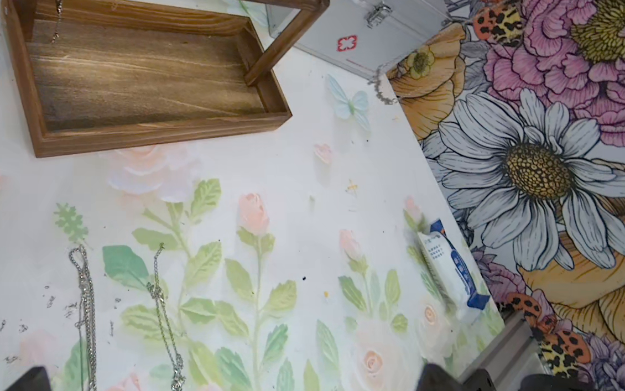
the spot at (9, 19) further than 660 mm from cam No.
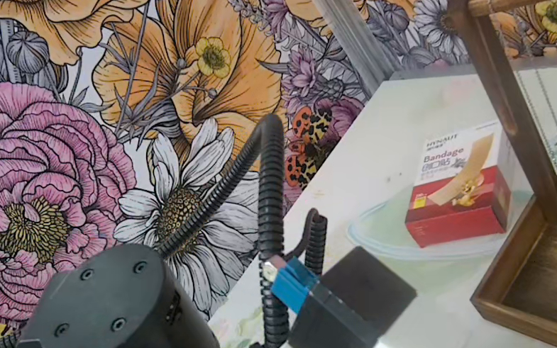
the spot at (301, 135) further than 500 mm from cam Yes.
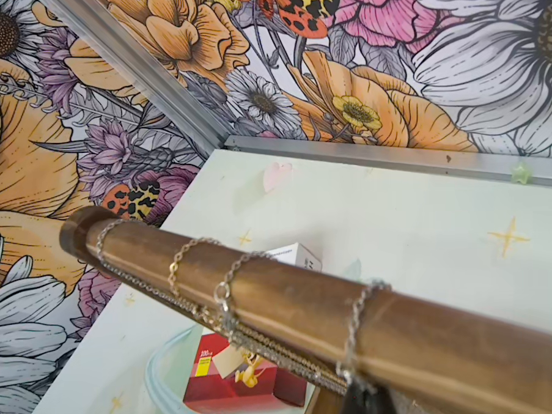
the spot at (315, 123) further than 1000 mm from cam No.
